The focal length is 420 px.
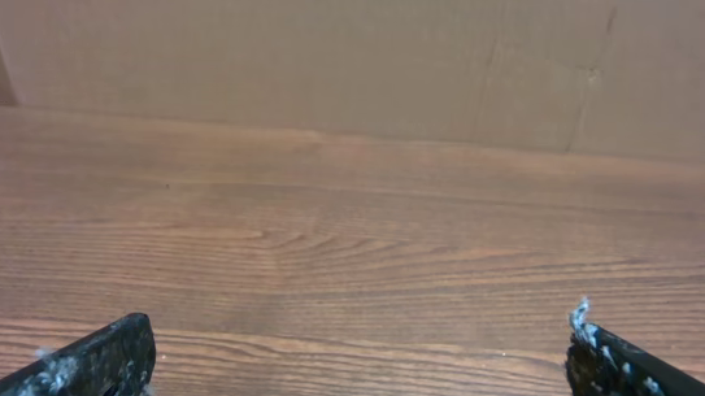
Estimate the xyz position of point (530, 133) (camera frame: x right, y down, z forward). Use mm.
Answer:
(262, -95, 607)

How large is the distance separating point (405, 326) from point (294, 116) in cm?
38.7

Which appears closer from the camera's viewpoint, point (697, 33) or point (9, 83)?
point (697, 33)

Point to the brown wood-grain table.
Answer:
(368, 242)

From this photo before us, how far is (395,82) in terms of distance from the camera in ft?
1.906

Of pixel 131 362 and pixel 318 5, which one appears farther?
pixel 318 5

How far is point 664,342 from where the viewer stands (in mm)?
313

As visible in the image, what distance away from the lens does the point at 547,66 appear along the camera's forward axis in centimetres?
56.0

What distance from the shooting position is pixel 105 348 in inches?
3.14

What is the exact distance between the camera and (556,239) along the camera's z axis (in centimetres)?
42.1

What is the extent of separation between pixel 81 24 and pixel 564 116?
0.674 meters

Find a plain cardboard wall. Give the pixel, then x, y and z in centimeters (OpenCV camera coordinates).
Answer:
(277,34), at (-9.9, -21.6, 55.7)

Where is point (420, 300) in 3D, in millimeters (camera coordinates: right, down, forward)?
(54, 82, 337)

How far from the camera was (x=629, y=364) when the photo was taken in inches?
2.90

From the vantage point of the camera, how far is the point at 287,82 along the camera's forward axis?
588mm

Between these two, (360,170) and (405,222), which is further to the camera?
(360,170)

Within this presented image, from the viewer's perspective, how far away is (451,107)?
1.949ft

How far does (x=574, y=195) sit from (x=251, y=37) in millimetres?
459

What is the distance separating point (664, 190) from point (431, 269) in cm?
37.8
